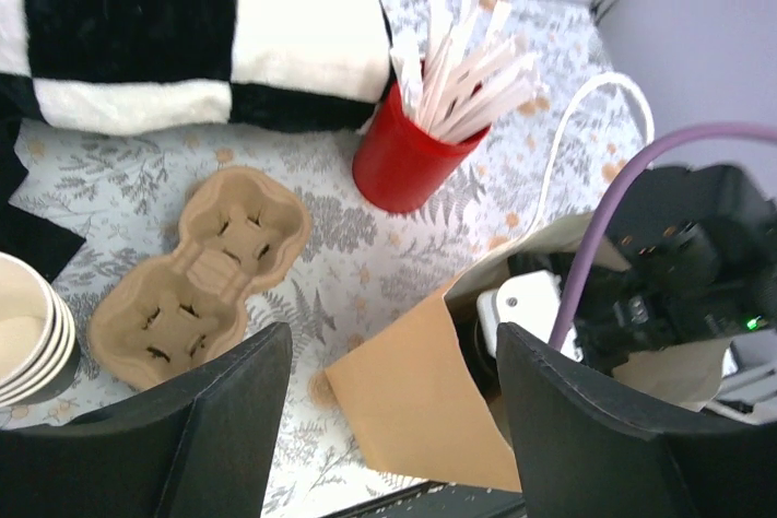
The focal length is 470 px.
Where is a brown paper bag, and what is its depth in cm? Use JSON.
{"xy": [428, 432], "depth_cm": 32.0}
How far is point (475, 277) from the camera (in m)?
0.313
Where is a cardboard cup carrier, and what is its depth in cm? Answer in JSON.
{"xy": [167, 321], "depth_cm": 41.4}
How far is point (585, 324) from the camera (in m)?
0.327
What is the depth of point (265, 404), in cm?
11.9
